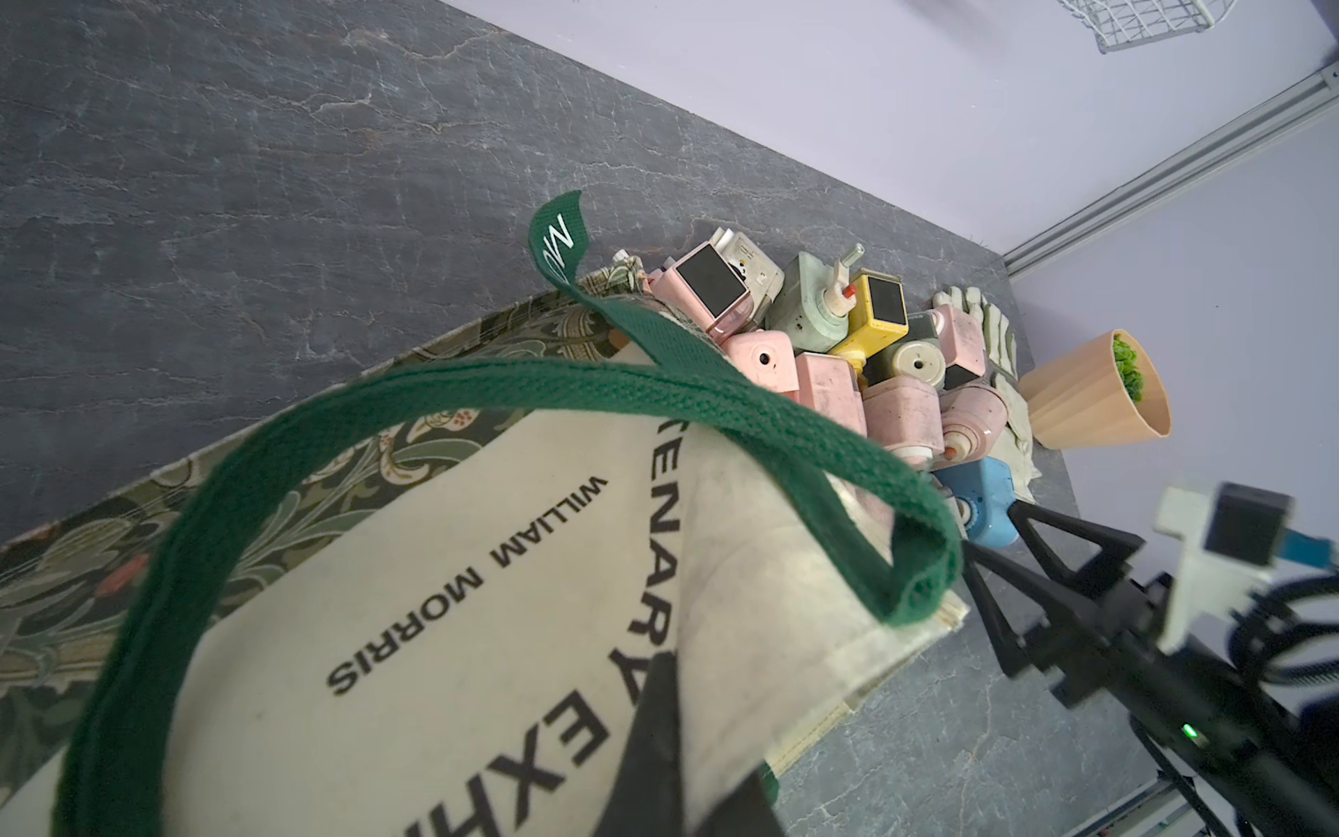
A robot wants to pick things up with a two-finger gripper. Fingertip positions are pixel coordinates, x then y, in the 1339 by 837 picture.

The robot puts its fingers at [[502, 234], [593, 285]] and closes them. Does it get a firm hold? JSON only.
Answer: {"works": true}

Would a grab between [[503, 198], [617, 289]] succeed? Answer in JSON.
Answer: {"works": true}

